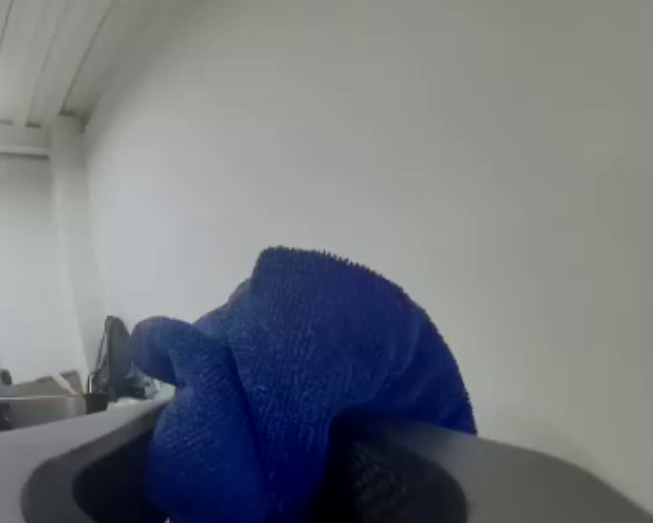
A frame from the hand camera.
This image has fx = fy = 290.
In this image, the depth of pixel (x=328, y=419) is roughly 87 mm.
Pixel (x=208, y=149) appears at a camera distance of 880 mm.
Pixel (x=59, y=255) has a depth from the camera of 1289 mm.
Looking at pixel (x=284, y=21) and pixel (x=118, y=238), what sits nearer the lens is pixel (x=284, y=21).
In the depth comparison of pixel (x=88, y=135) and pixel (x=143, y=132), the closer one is pixel (x=143, y=132).
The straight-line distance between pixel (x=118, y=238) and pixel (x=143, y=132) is 565 mm.
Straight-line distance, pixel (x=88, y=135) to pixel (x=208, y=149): 1294 mm.
